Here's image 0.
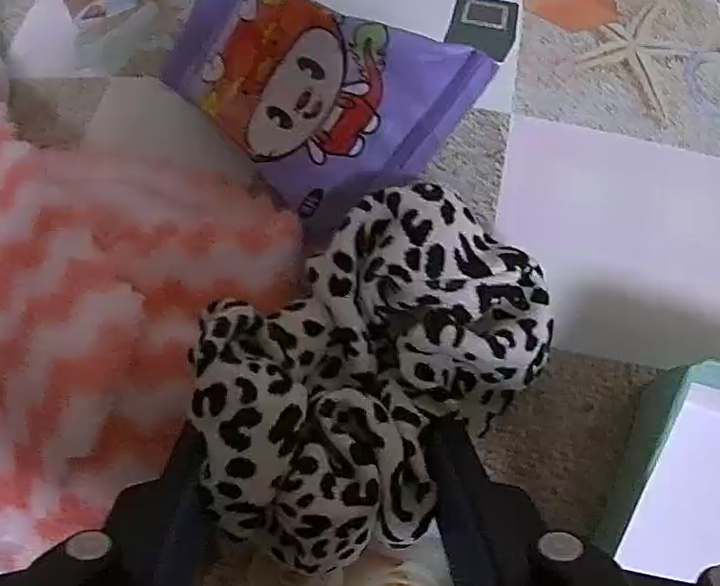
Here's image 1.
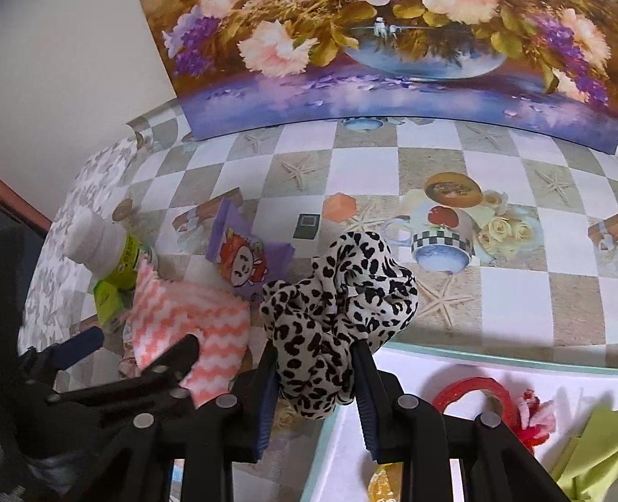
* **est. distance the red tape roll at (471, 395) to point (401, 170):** 0.20 m.
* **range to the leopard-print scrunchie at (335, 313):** 0.11 m.
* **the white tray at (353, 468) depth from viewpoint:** 0.14 m.
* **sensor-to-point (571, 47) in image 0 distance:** 0.15 m.
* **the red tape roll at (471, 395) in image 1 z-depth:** 0.15 m.
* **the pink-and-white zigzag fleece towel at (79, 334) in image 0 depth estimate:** 0.11 m.
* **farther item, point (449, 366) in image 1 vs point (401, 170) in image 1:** Point (401, 170) in image 1.
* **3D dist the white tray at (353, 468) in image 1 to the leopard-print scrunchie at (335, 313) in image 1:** 0.13 m.
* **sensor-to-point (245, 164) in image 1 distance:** 0.30 m.
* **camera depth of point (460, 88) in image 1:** 0.22 m.
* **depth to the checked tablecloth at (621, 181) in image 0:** 0.14 m.
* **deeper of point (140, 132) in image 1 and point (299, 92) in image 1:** Point (140, 132) in image 1.
